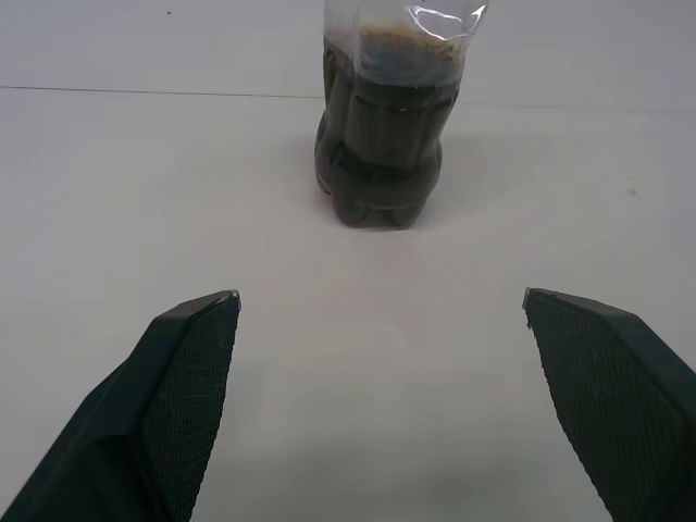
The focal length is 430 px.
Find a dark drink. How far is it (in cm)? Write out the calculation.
Position in the image: (377, 151)
Edge pixels: (378, 212), (395, 29)
Apparent size = √((395 − 378)² + (212 − 29)²) = 184 px
Real size ≈ 7.7 cm
Depth = focal length × real size / apparent size = 430 × 7.7 / 184 = 18.0 cm
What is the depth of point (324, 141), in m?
0.195
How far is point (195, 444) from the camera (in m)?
0.073
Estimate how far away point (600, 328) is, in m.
0.074
